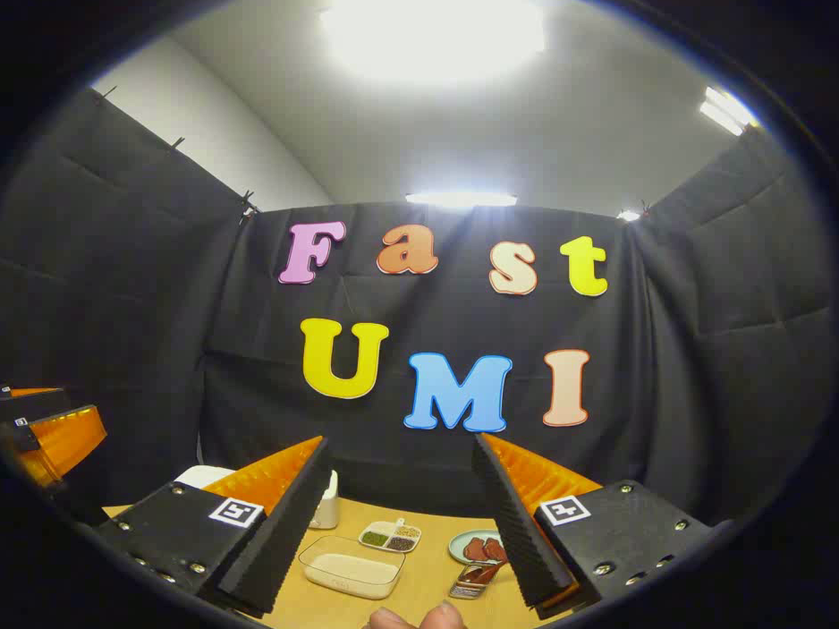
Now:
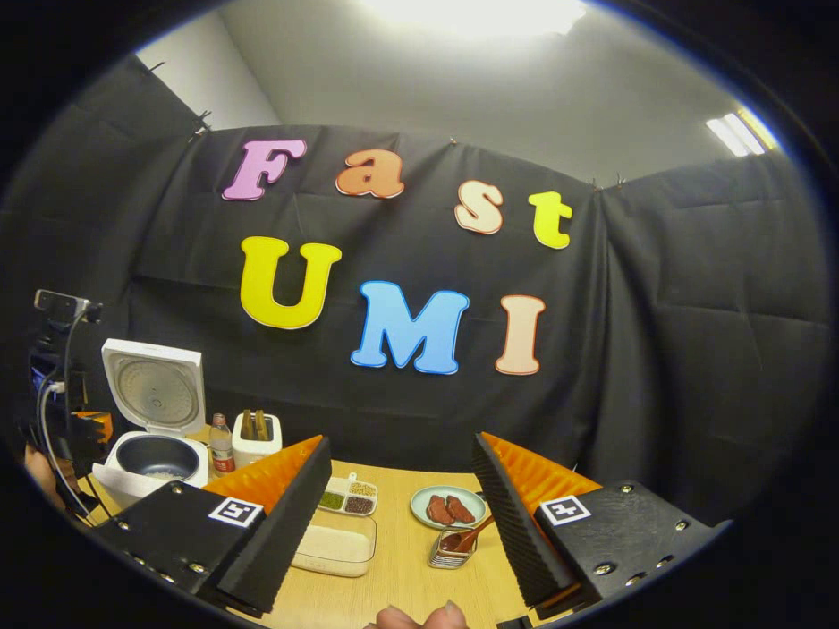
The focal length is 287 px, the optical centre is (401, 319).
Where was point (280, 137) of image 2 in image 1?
[321, 219]
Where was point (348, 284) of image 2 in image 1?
[397, 357]
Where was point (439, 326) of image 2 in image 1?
[485, 388]
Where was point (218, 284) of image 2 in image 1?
[283, 361]
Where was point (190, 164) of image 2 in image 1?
[244, 246]
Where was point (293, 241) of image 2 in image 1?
[345, 321]
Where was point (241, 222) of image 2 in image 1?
[297, 304]
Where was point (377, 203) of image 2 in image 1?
[416, 279]
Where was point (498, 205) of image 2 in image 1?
[531, 262]
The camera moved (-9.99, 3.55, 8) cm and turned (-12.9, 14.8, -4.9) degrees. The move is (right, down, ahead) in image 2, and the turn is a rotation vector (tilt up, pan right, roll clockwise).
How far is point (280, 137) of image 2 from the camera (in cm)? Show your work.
Same point in image 1: (321, 219)
Lens distortion: too large to triangulate
Estimated depth: about 83.2 cm
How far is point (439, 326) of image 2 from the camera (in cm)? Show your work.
Same point in image 1: (485, 388)
Lens distortion: too large to triangulate
Estimated depth: about 91.1 cm
